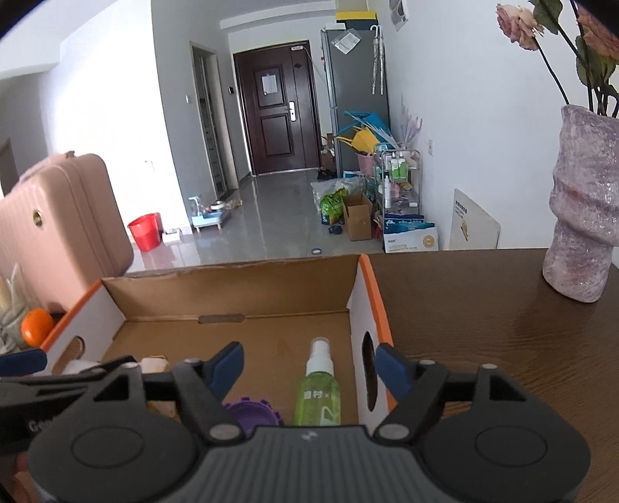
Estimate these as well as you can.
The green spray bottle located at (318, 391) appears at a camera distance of 19.9 centimeters.
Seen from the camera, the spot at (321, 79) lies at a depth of 362.6 centimeters.
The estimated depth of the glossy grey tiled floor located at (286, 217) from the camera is 280.1 centimeters.
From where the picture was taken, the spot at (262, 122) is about 407.2 centimeters away.
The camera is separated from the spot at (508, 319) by 27.0 centimeters.
